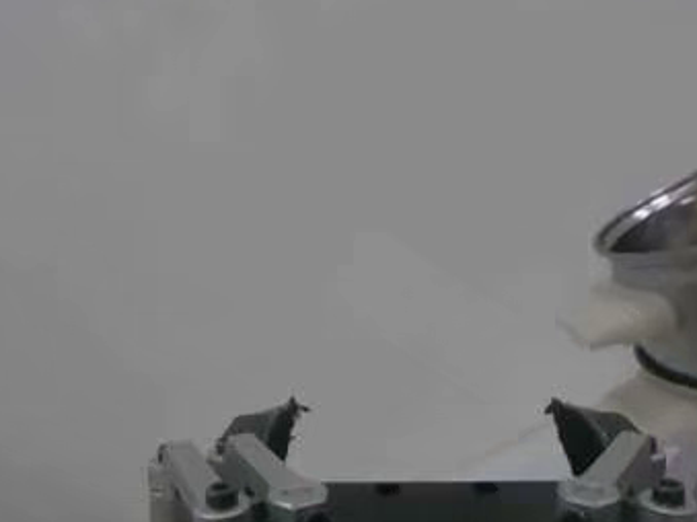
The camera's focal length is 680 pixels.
[request] What's the range from the camera to the surface at [235, 336]?
A: 674 mm
B: 461 mm
[reply] A: 674 mm
[request] What's the range from the camera to the surface at [258, 99]?
A: 424 mm
B: 1004 mm
C: 653 mm
D: 1545 mm
[reply] C: 653 mm
[request] What's the range from the camera to the surface at [299, 208]?
A: 81 mm
B: 163 mm
C: 330 mm
D: 667 mm
[reply] D: 667 mm
[request] What's the range from the camera to the surface at [422, 305]?
A: 687 mm
B: 416 mm
C: 252 mm
[reply] A: 687 mm
